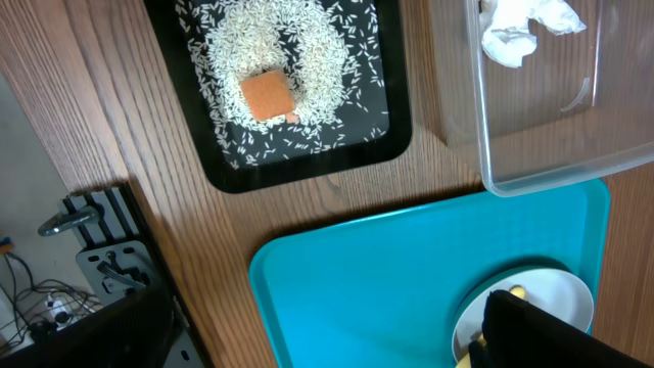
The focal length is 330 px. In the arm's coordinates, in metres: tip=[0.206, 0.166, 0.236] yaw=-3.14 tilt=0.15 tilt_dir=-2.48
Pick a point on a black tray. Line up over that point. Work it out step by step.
Black tray: pixel (246, 179)
Going straight down, the gripper lands at: (298, 130)
Offset right in the image ≈ -0.052 m
Offset up in the image ≈ -0.046 m
Image right, in the arm's axes = (cos(yaw), sin(yaw)) = (cos(-3.14), sin(-3.14)) = (-1.000, -0.002)
Image up, in the arm's axes = (-sin(yaw), cos(yaw)) = (0.002, -1.000)
Move = offset right * image right + offset up * image up = -0.052 * (-1.000, -0.002) + (-0.046) * (0.002, -1.000) = (0.052, 0.046) m
Target = tip + move = (0.206, 0.166) + (0.052, 0.046) = (0.258, 0.212) m
Distance to move = sqrt(0.052^2 + 0.046^2) = 0.069 m
Lined up before the move (within 0.02 m)? 0.069 >= 0.02, so no
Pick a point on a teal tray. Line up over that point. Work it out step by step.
Teal tray: pixel (364, 281)
Going straight down, the gripper lands at: (298, 130)
Offset right in the image ≈ 0.074 m
Offset up in the image ≈ -0.180 m
Image right, in the arm's axes = (cos(yaw), sin(yaw)) = (cos(-3.14), sin(-3.14)) = (-1.000, -0.002)
Image up, in the arm's axes = (-sin(yaw), cos(yaw)) = (0.002, -1.000)
Move = offset right * image right + offset up * image up = 0.074 * (-1.000, -0.002) + (-0.180) * (0.002, -1.000) = (-0.074, 0.180) m
Target = tip + move = (0.206, 0.166) + (-0.074, 0.180) = (0.132, 0.346) m
Distance to move = sqrt((-0.074)^2 + 0.180^2) = 0.195 m
Lined up before the move (within 0.02 m)? 0.195 >= 0.02, so no
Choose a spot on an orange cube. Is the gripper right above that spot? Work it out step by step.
Orange cube: pixel (267, 92)
Going straight down, the gripper lands at: (298, 130)
Offset right in the image ≈ -0.027 m
Offset up in the image ≈ 0.038 m
Image right, in the arm's axes = (cos(yaw), sin(yaw)) = (cos(-3.14), sin(-3.14)) = (-1.000, -0.002)
Image up, in the arm's axes = (-sin(yaw), cos(yaw)) = (0.002, -1.000)
Move = offset right * image right + offset up * image up = -0.027 * (-1.000, -0.002) + 0.038 * (0.002, -1.000) = (0.027, -0.038) m
Target = tip + move = (0.206, 0.166) + (0.027, -0.038) = (0.233, 0.128) m
Distance to move = sqrt(0.027^2 + (-0.038)^2) = 0.047 m
Lined up (within 0.02 m)? 0.047 >= 0.02, so no
